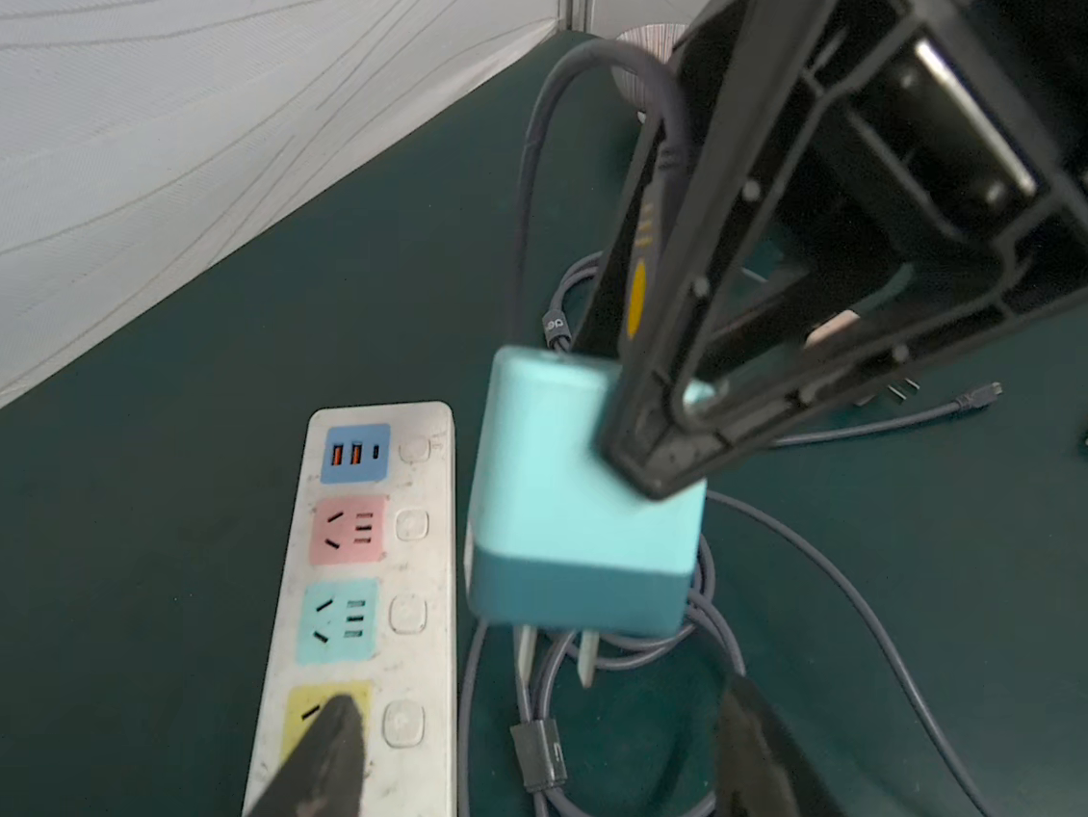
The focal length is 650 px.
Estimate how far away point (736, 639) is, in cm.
30.3
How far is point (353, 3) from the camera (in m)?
0.534
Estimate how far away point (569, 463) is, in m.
0.100
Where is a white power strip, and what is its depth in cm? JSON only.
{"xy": [364, 638], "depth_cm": 28.0}
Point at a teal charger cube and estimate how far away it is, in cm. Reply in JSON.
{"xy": [576, 549], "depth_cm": 10.2}
